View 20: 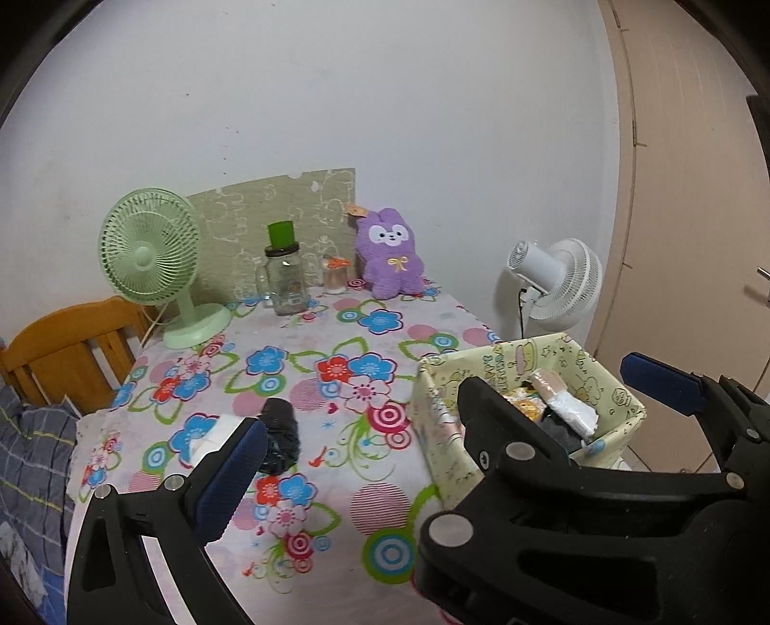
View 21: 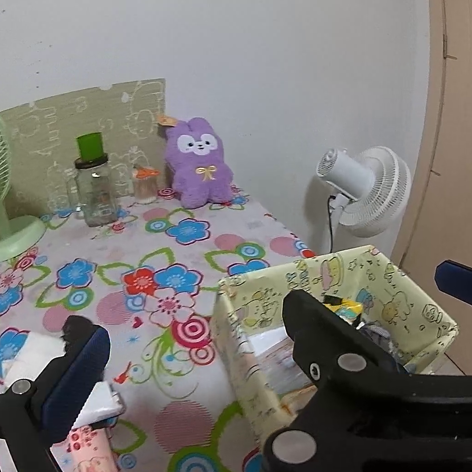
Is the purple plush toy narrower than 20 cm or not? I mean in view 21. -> Yes.
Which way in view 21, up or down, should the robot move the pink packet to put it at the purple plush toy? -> Up.
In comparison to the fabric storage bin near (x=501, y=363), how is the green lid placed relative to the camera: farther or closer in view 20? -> Farther.
